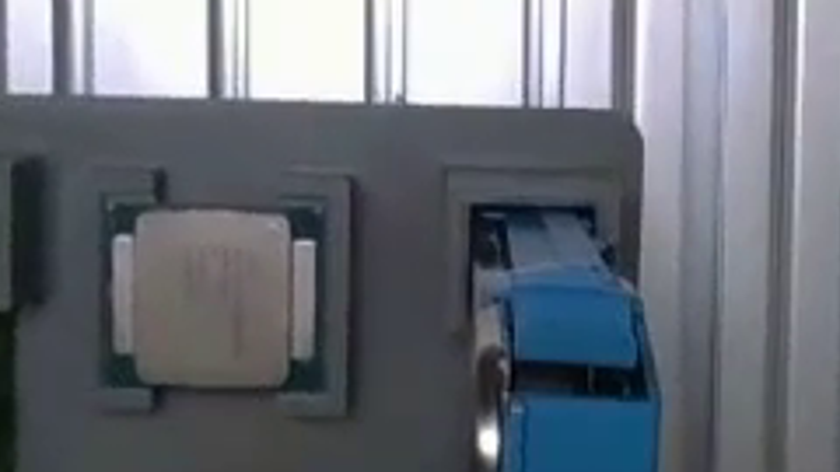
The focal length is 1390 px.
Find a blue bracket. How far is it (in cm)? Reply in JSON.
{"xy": [579, 449], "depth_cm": 19.0}
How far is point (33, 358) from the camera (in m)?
0.342
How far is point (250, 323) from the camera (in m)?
0.330
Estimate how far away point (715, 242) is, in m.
0.349
